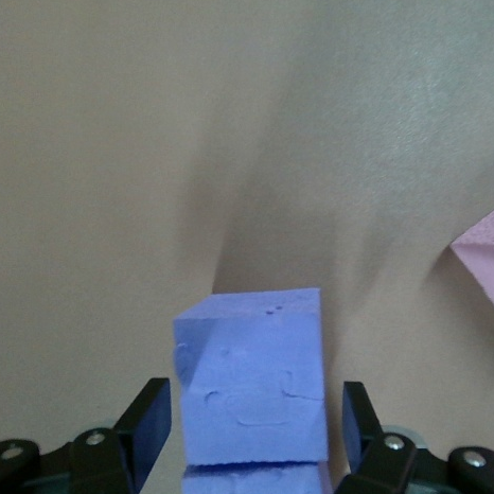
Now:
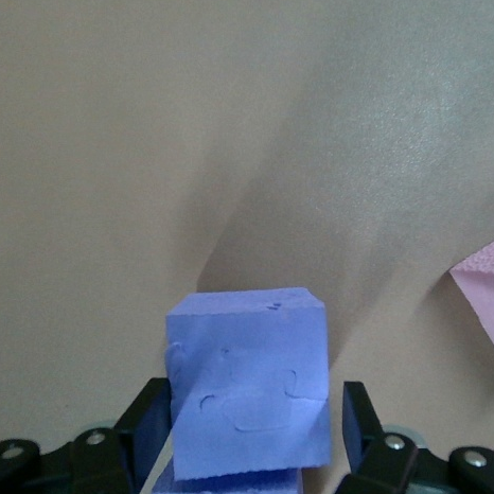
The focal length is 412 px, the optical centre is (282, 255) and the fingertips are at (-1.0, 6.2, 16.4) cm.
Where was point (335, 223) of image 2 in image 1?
[334, 209]
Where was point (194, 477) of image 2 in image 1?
[203, 464]
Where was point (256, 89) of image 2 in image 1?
[244, 87]
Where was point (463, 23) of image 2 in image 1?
out of view
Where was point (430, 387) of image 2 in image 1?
[441, 360]
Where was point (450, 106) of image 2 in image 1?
[436, 83]
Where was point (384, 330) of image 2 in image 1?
[390, 308]
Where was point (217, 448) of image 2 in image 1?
[223, 440]
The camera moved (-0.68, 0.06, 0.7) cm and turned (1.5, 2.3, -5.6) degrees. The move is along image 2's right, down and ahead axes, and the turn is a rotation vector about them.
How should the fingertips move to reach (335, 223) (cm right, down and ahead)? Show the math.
Match in image 1: (334, 209)
Lens distortion: small
Without the rotation = (334, 209) rotated by (-1.5, -2.3, 5.6) degrees = (321, 225)
Shift in x = 321 - 335 = -14 px
Pixels from centre = 321 - 282 = 39 px
Depth = (focal length × move right - pixels from centre × move ahead) / shift = (412 × (-0.68) - 39 × 0.7) / (-14) = (-280.16 - 27.3) / (-14) = -307.46 / (-14) = 22.0 cm
Right of the camera = (x - centre x) × depth / focal length = (335 - 282) × 22.0 / 412 = 2.8 cm
Down from the camera = (y - centre y) × depth / focal length = (223 - 255) × 22.0 / 412 = -1.7 cm
Offset = (right, down, depth) - fingertips = (2.8, -1.7, 22.0) - (-1.0, 6.2, 16.4) = (3.8, -7.9, 5.6) cm
Between the fingers? no
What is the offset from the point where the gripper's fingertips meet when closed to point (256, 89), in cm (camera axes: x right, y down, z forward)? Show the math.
Match in image 1: (244, 87)
Lens distortion: small
Without the rotation = (244, 87) rotated by (-1.5, -2.3, 5.6) degrees = (244, 95)
Shift in x = 244 - 256 = -12 px
Pixels from centre = 244 - 282 = -38 px
Depth = (focal length × move right - pixels from centre × move ahead) / shift = (412 × (-0.68) - (-38) × 0.7) / (-12) = (-280.16 - (-26.6)) / (-12) = -253.56 / (-12) = 21.1 cm
Right of the camera = (x - centre x) × depth / focal length = (256 - 282) × 21.1 / 412 = -1.3 cm
Down from the camera = (y - centre y) × depth / focal length = (89 - 255) × 21.1 / 412 = -8.5 cm
Offset = (right, down, depth) - fingertips = (-1.3, -8.5, 21.1) - (-1.0, 6.2, 16.4) = (-0.3, -14.7, 4.7) cm
Between the fingers? no
